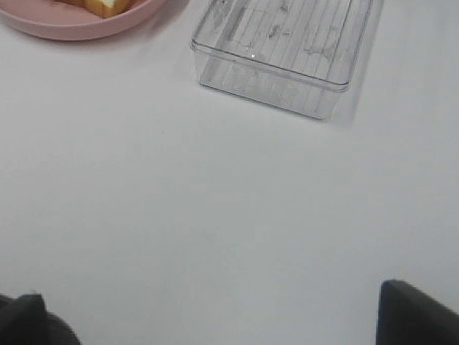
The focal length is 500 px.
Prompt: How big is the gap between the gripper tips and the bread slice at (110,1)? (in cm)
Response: 40

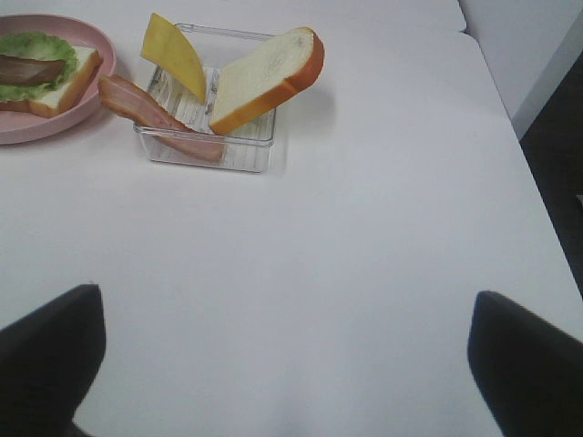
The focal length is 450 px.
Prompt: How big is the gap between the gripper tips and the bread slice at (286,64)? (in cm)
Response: 36

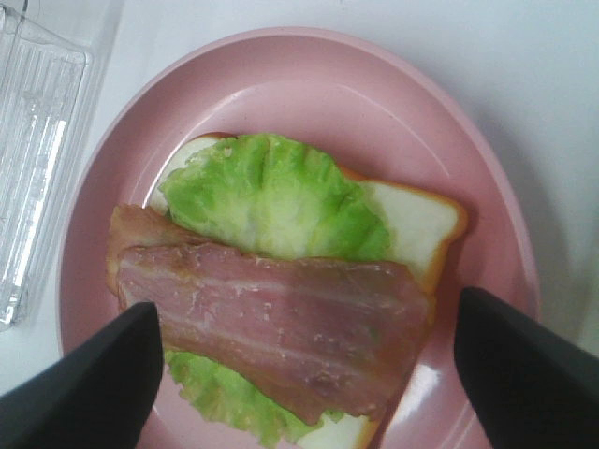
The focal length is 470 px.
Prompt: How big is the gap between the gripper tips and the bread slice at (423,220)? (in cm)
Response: 6

